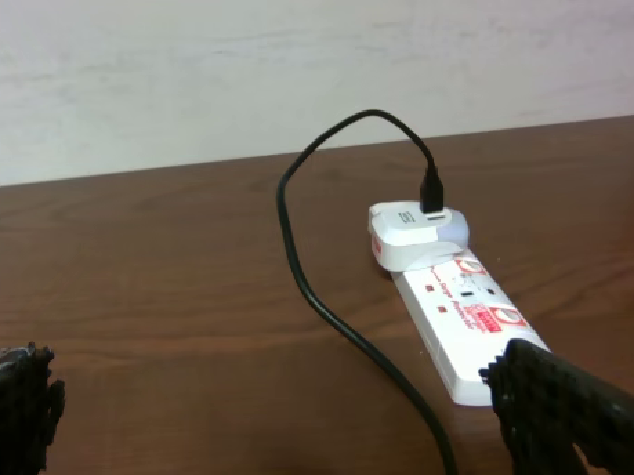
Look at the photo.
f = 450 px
Prompt: open gripper how much for the white plug @ (419, 239)?
Response: 2.8 inches

Prompt: Depth to the white plug @ (419, 239), please.
Response: 13.2 inches

